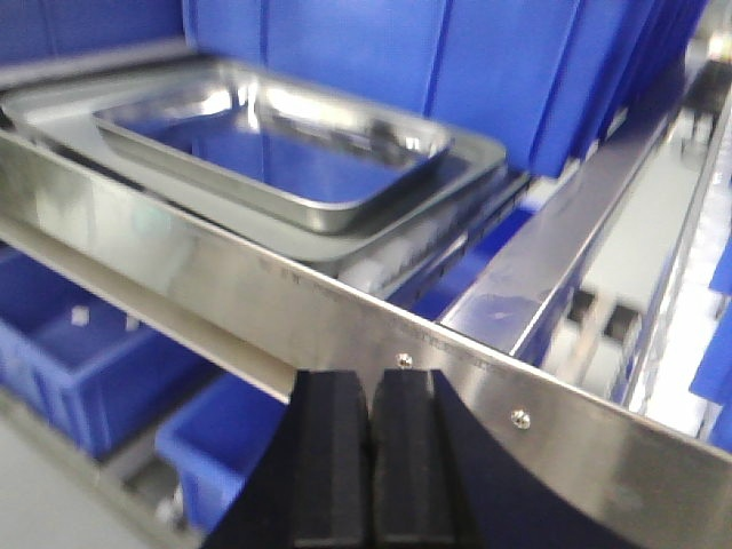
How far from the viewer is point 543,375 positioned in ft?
0.72

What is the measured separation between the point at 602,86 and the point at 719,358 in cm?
26.1

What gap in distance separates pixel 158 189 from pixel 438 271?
186mm

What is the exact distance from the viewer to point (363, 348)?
268 millimetres

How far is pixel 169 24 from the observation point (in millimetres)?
659

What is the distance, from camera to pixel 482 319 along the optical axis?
253 millimetres

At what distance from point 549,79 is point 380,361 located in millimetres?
269

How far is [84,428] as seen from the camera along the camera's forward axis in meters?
0.78

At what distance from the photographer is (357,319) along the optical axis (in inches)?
10.35

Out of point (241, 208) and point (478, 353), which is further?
point (241, 208)

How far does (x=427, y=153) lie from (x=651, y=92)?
0.30 metres

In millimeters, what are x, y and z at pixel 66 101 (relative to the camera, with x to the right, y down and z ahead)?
(-248, -128, 477)

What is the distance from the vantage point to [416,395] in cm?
10.2

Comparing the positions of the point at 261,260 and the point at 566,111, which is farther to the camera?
the point at 566,111

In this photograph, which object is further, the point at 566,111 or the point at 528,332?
the point at 566,111

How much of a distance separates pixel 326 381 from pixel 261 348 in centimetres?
21.9

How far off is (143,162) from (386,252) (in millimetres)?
188

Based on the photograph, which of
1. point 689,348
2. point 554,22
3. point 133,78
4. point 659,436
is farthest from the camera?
point 133,78

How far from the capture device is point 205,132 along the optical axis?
1.641ft

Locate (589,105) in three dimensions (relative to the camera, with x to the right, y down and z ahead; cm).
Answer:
(16.6, -11.0, 42.2)

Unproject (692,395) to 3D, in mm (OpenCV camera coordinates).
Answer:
(135, 58, 236)

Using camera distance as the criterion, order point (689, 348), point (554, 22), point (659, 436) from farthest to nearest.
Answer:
point (554, 22)
point (689, 348)
point (659, 436)

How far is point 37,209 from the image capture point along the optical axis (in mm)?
402
